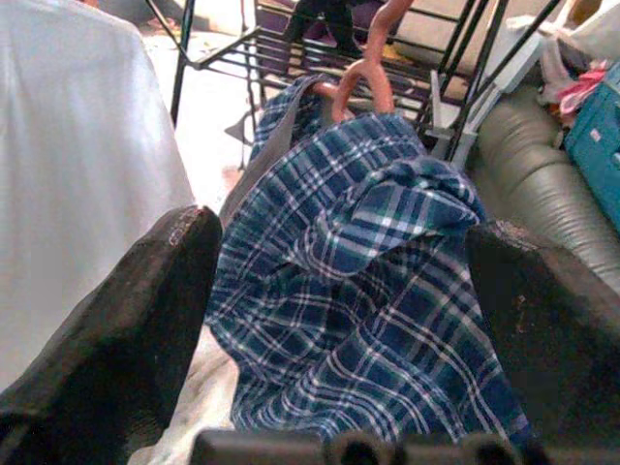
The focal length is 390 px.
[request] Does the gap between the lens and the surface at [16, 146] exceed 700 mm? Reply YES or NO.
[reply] NO.
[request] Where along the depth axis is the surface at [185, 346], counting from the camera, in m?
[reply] 0.080 m.
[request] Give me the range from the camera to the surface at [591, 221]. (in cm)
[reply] 80.0 cm.
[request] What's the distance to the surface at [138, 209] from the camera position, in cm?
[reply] 49.9 cm.
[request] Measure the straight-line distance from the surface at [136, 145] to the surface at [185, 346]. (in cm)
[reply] 43.6 cm.
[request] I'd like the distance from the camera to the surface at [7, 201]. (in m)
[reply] 0.345 m.
